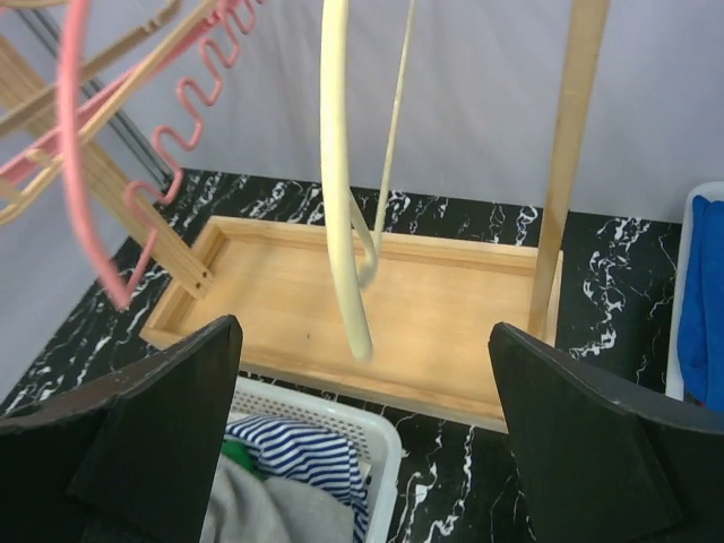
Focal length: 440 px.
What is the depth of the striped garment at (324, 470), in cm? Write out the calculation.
Actual size ≈ 15.7 cm
Edge pixels: (252, 416), (367, 503)
Apparent size = √((367 − 252)² + (503 − 416)²) = 144 px
Distance = focal length × actual size / apparent size = 440 × 15.7 / 144 = 48.0 cm
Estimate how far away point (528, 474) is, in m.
0.115
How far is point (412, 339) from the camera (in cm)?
60.4
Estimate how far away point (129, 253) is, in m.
0.840
